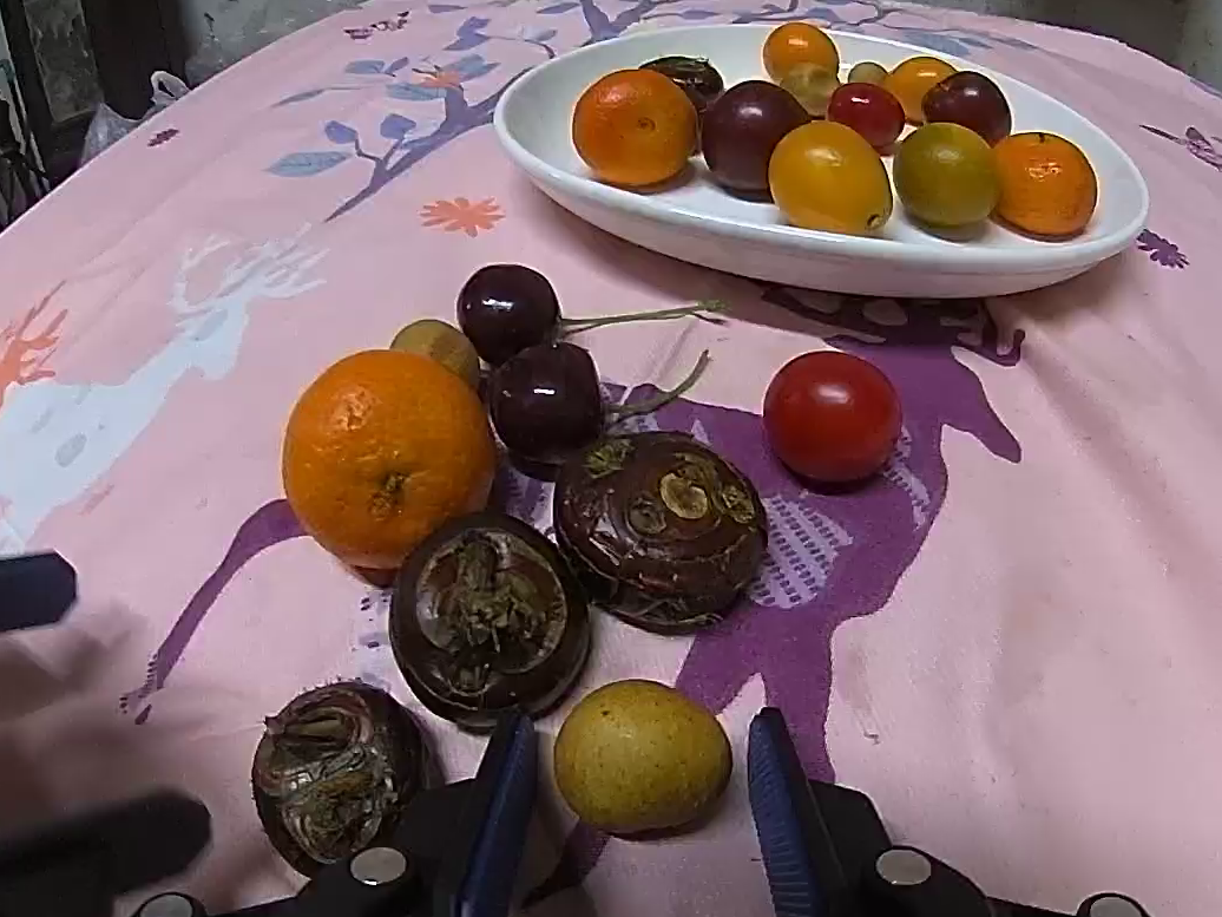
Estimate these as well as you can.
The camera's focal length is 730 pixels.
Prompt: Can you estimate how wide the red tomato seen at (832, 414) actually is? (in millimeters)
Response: 32 millimeters

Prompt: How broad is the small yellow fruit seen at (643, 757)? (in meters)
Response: 0.029 meters

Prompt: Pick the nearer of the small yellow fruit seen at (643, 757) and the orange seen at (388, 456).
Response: the small yellow fruit

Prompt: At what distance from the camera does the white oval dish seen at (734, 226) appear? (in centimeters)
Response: 17.0 centimeters

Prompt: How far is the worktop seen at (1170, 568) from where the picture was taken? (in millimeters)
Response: 138 millimeters

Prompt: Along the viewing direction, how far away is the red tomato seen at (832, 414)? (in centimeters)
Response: 15.2 centimeters

